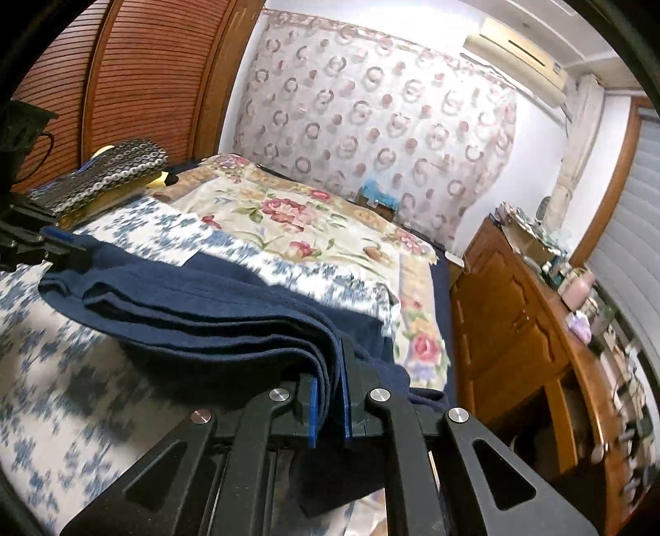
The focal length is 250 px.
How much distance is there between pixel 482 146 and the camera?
4.955ft

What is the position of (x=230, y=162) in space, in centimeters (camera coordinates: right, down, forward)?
(-56.5, -75.6, 136.3)

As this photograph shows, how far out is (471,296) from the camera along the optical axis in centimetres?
166.2

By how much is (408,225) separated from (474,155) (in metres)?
0.801

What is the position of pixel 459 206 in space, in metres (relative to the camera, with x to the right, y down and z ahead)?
(1.044, -0.653, 1.804)

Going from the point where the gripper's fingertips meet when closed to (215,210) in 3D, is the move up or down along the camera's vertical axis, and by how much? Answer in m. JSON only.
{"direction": "up", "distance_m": 0.350}

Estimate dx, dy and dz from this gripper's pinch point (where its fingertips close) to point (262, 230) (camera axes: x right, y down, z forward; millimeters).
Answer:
(-234, -257, 815)

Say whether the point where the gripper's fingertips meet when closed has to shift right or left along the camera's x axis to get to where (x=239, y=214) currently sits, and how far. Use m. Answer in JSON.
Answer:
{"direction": "left", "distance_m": 0.342}

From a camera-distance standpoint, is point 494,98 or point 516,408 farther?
point 494,98

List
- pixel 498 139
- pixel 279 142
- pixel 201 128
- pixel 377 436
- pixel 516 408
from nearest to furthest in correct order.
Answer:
pixel 377 436 → pixel 516 408 → pixel 201 128 → pixel 498 139 → pixel 279 142

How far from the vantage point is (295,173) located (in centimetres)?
207.6

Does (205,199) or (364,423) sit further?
(205,199)

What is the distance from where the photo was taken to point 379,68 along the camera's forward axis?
4.669 feet

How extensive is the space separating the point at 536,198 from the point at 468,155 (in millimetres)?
699

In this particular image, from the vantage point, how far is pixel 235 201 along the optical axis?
3.453ft

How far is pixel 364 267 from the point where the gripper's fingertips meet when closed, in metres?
0.868

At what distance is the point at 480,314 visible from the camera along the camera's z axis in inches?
57.74

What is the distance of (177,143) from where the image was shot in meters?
1.063

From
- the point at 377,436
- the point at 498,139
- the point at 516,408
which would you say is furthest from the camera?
the point at 498,139

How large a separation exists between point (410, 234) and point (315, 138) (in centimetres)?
116.0

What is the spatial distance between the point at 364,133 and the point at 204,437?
83.66 inches

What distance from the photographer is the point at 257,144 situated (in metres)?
2.025

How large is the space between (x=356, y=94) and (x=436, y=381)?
6.472 ft

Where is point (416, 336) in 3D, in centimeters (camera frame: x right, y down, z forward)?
(28.1, 14.4, 78.5)

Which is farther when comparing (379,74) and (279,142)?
(279,142)

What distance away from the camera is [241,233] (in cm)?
88.8

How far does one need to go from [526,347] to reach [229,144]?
2708mm
